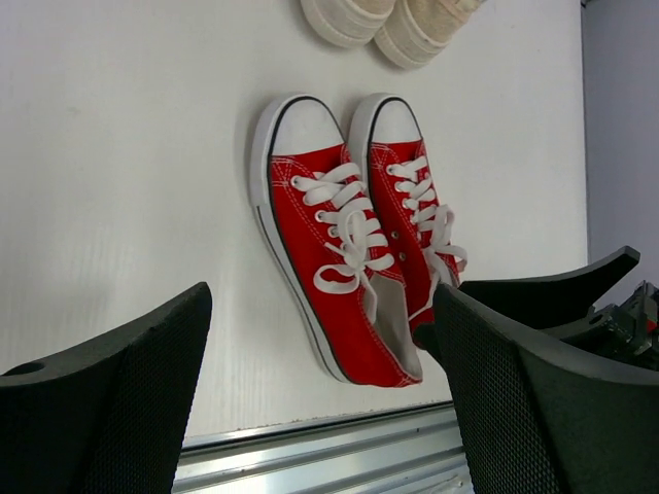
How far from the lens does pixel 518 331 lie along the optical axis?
4.06 inches

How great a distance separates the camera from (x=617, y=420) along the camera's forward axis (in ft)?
0.20

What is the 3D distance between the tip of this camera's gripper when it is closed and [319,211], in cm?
16.6

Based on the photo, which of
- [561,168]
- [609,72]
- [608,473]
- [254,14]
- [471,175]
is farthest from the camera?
[609,72]

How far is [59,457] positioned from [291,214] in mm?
243

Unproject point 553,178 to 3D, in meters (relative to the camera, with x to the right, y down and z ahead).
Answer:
(0.338, -0.107, 0.609)

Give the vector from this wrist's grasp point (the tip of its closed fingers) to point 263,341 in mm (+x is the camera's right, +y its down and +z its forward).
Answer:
(-50, 55, 171)

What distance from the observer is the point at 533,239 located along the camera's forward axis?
0.56m

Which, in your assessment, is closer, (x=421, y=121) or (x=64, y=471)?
(x=64, y=471)

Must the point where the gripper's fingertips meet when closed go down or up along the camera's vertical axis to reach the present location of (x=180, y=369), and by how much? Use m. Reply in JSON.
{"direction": "down", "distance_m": 0.020}

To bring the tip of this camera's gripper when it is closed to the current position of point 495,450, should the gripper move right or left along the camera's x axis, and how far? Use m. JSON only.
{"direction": "right", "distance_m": 0.047}

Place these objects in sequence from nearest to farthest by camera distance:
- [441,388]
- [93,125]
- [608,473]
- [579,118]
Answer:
[608,473] < [93,125] < [441,388] < [579,118]

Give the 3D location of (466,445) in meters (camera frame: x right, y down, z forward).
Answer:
(0.044, 0.063, 0.130)

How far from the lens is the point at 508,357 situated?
0.10 metres

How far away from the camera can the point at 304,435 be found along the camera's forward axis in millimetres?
336

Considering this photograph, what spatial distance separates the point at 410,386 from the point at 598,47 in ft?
2.52

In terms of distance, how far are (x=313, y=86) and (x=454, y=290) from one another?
27.7cm

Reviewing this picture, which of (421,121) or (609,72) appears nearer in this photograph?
(421,121)

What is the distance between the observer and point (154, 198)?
0.926ft

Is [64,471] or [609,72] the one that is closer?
[64,471]

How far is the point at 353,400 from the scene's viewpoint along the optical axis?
0.37 metres

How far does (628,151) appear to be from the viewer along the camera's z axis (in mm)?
712

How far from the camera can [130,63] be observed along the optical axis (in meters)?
0.28

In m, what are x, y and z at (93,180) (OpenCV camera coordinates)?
(-0.155, -0.045, 0.261)

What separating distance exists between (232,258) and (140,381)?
0.698 ft

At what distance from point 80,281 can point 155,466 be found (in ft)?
0.60

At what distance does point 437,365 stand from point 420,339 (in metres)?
0.19
